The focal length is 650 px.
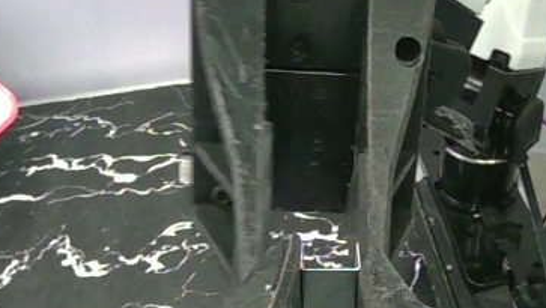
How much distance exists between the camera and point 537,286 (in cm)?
45.6

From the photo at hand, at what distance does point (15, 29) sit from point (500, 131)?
523mm

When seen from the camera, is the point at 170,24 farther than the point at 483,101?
Yes

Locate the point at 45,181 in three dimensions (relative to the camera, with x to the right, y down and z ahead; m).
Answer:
(-0.208, 0.026, 0.625)

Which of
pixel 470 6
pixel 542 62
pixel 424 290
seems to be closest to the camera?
pixel 470 6

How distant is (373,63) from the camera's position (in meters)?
0.182

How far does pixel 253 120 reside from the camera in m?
0.175

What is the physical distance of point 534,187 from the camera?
54.0 centimetres

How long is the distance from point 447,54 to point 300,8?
0.145 metres

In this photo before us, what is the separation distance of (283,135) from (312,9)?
0.042 metres

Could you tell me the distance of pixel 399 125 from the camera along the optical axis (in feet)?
0.573

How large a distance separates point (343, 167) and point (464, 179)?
0.298m

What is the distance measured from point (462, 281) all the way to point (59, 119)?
443 millimetres

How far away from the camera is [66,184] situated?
616mm

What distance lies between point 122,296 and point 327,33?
359mm

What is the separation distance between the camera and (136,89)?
725 mm

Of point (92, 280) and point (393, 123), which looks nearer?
point (393, 123)

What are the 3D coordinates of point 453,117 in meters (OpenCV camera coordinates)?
(0.127, -0.025, 0.447)

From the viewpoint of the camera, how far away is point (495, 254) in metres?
0.477

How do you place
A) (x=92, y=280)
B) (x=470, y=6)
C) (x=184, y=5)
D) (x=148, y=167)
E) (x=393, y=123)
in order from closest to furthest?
(x=393, y=123)
(x=470, y=6)
(x=92, y=280)
(x=148, y=167)
(x=184, y=5)

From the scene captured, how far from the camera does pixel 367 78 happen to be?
181 mm

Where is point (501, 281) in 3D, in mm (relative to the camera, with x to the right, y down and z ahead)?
(171, 95, 467)

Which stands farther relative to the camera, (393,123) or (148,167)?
(148,167)
